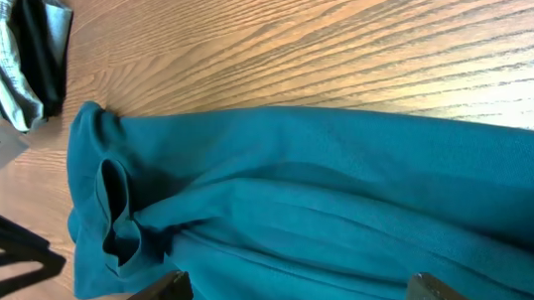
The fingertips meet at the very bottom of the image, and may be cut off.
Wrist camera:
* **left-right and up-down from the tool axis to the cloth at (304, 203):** 0.004 meters right / 0.055 meters down.
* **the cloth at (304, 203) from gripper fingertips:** 0.154 meters.
